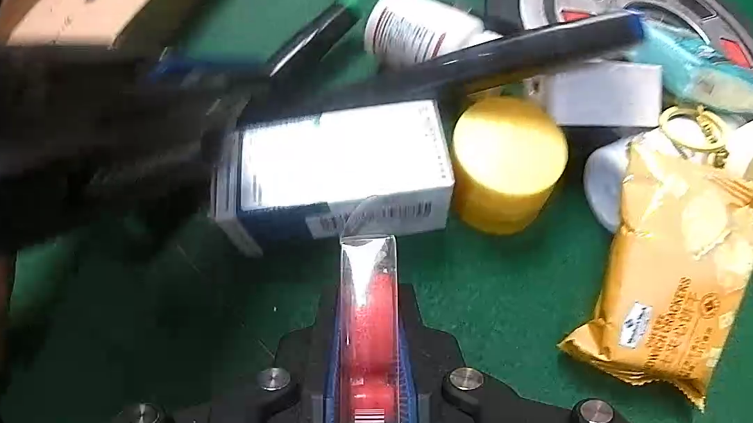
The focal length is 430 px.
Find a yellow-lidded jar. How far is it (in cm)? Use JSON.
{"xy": [507, 149], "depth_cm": 13.4}
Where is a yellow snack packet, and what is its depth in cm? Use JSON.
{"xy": [654, 312], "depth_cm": 10.5}
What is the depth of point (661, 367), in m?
0.101
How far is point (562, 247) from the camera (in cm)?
14.4
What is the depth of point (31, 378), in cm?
13.7
